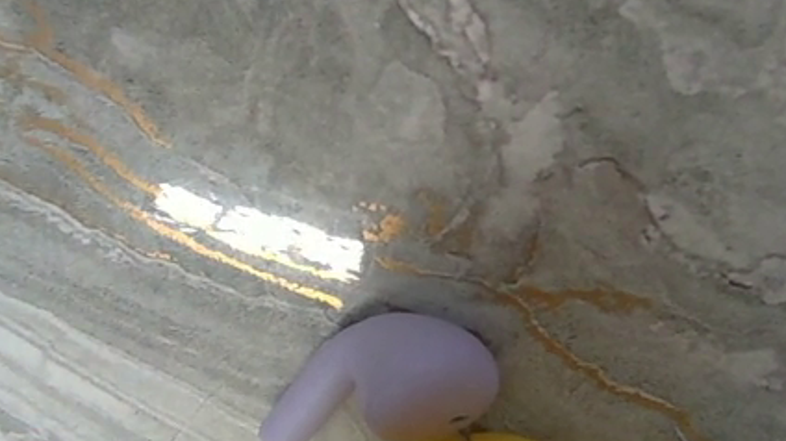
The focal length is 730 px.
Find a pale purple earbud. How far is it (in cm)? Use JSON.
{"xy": [419, 375], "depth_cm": 8.3}
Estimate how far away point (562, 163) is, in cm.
7.7
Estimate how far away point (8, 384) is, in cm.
10.1
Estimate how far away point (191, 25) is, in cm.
7.8
